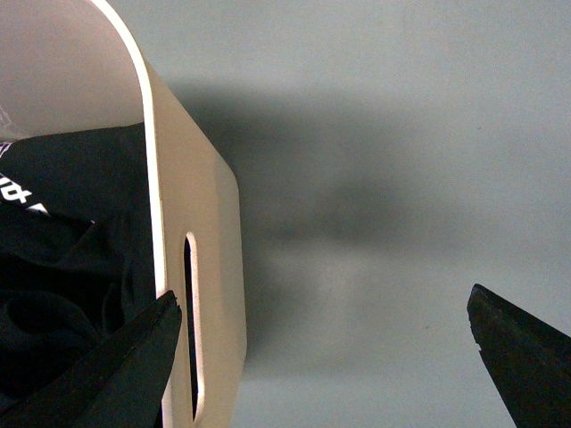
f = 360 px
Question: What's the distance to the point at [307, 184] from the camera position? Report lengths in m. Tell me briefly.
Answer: Estimated at 0.319 m.

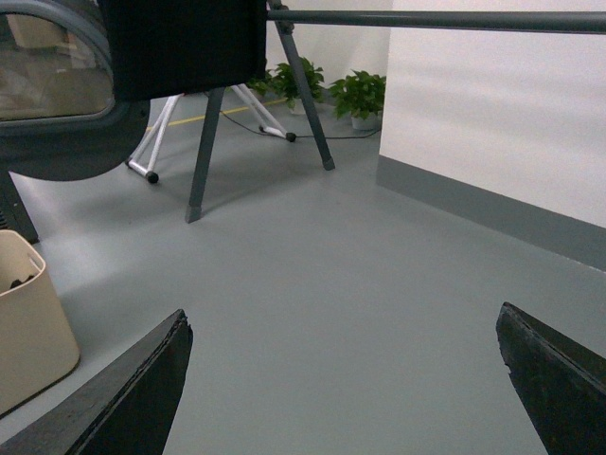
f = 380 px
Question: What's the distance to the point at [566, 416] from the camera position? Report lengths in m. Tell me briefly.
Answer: Estimated at 0.076 m.

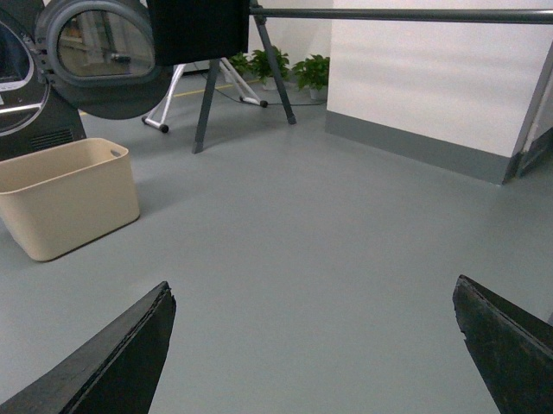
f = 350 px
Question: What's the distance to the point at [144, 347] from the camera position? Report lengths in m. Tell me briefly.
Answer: Estimated at 0.081 m.

